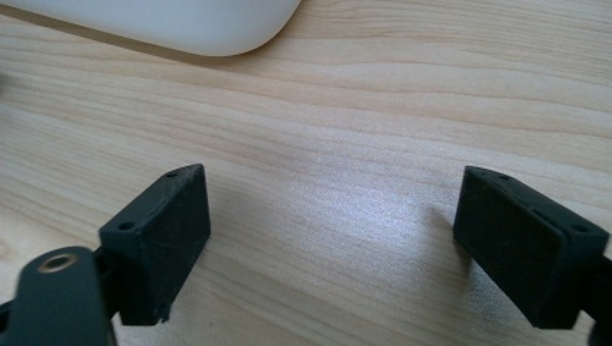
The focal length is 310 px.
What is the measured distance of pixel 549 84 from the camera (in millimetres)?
129

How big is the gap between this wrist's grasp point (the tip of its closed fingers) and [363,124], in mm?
29

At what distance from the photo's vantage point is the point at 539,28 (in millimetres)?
145

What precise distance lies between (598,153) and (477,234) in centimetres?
7.5

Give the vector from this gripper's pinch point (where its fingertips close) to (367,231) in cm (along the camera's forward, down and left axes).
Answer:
(-1.2, 1.2, -1.1)

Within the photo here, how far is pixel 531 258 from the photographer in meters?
0.064

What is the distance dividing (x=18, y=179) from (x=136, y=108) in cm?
4.6

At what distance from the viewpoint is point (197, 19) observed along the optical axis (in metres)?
0.107

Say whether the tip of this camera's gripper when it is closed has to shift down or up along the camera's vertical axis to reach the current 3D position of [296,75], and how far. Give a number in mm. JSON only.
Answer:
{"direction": "up", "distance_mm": 47}

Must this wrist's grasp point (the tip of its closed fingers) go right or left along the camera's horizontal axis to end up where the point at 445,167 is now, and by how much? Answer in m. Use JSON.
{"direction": "right", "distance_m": 0.041}

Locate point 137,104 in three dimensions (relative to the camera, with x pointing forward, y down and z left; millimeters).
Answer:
(124, -27, 66)

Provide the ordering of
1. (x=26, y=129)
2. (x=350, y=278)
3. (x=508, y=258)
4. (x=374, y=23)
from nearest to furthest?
(x=508, y=258) < (x=350, y=278) < (x=26, y=129) < (x=374, y=23)

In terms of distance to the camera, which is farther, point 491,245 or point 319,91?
point 319,91

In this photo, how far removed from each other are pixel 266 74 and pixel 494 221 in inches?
3.90

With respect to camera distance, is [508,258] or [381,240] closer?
[508,258]

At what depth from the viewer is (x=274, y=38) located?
0.141 meters

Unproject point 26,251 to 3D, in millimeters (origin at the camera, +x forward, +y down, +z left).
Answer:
(97, 25, 87)

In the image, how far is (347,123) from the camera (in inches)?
4.73

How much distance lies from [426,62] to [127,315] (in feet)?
0.449

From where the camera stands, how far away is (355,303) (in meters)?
0.091

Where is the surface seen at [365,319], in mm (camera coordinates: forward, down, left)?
(89, 42, -17)

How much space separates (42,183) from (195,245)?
0.070 meters

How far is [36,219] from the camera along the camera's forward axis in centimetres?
10.2

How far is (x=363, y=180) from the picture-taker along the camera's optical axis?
109mm

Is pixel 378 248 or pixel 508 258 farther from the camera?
pixel 378 248

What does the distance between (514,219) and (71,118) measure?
0.150 m

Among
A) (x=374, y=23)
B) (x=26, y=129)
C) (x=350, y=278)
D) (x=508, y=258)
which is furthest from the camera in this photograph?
(x=374, y=23)
